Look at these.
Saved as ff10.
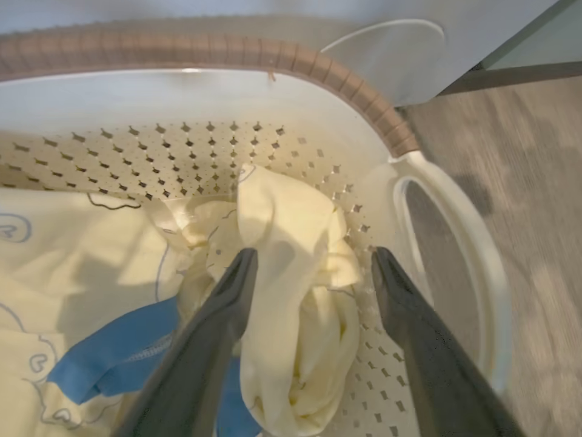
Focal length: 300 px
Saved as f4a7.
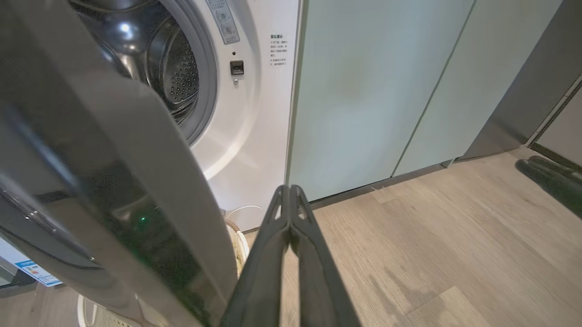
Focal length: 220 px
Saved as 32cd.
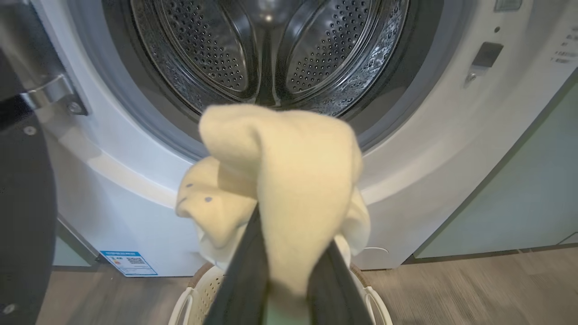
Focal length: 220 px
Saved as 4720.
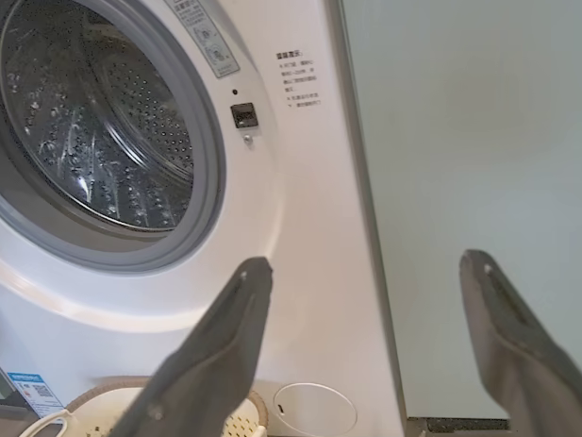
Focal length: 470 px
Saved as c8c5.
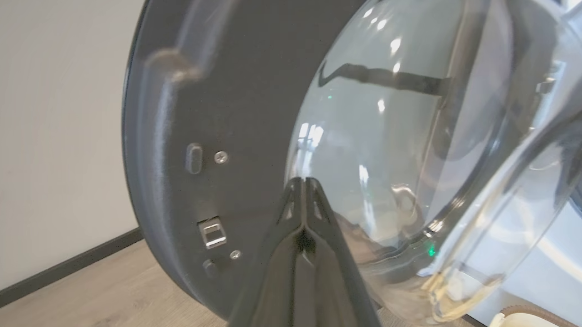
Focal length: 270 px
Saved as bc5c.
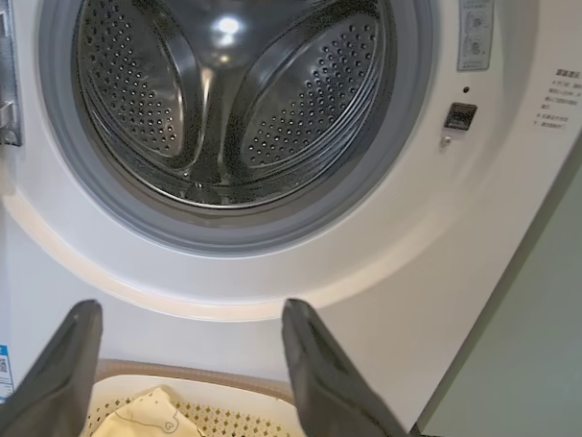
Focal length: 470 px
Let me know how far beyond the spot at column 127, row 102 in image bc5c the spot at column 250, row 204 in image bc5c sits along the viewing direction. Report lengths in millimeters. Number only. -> 74
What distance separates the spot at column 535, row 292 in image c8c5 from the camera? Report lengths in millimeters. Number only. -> 446
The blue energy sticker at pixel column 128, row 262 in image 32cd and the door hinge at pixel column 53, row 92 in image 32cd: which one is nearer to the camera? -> door hinge
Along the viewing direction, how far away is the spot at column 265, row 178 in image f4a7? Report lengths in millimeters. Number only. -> 528
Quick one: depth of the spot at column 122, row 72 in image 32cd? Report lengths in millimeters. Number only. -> 189
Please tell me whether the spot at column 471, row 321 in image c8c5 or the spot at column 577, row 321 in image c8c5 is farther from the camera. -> spot at column 471, row 321 in image c8c5
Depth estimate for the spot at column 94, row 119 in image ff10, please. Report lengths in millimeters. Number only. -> 119
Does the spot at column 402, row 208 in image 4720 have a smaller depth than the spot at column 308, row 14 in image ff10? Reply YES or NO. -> NO
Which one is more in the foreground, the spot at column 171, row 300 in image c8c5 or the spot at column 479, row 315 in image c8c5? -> spot at column 479, row 315 in image c8c5
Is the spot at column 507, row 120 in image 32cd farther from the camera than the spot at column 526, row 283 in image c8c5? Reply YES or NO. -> NO
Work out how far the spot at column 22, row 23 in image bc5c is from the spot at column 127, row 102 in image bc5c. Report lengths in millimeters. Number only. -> 106
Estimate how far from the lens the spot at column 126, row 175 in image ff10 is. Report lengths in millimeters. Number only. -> 159
